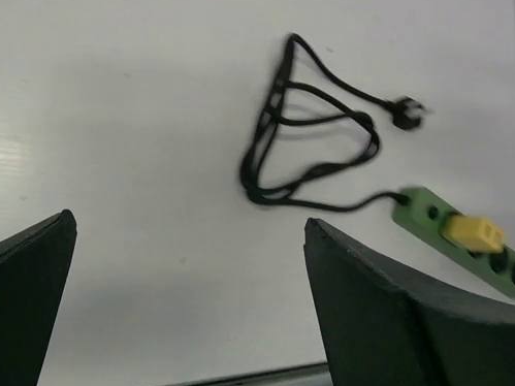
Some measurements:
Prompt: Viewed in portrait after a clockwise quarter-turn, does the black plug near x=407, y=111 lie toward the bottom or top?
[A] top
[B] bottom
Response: B

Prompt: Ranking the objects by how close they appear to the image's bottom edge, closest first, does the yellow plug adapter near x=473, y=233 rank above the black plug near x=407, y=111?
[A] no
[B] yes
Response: B

